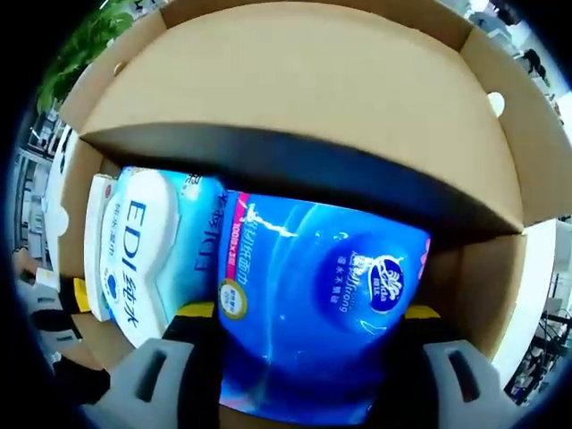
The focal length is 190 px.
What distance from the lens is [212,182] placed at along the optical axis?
0.079 meters

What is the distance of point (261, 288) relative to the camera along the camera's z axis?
0.069 meters

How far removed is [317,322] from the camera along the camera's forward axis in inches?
2.57

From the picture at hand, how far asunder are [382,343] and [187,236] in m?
0.100

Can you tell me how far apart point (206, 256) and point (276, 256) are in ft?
0.128

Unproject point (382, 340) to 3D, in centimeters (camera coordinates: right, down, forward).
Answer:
(3.7, 5.4, 6.4)

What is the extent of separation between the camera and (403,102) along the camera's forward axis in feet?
0.140

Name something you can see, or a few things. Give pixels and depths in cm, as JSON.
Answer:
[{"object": "open shoe box", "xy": [295, 98], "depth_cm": 4.4}]

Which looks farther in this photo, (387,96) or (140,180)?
(140,180)

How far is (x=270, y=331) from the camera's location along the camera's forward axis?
2.64 inches

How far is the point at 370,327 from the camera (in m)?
0.064

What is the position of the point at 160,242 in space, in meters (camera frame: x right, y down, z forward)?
(-0.063, 0.011, 0.068)

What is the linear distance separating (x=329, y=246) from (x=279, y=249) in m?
0.018

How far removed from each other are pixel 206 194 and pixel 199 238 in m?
0.020

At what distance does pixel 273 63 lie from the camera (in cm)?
4.7

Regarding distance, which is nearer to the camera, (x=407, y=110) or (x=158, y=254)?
(x=407, y=110)

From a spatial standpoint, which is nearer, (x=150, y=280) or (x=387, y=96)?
(x=387, y=96)

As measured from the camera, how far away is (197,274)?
0.259ft
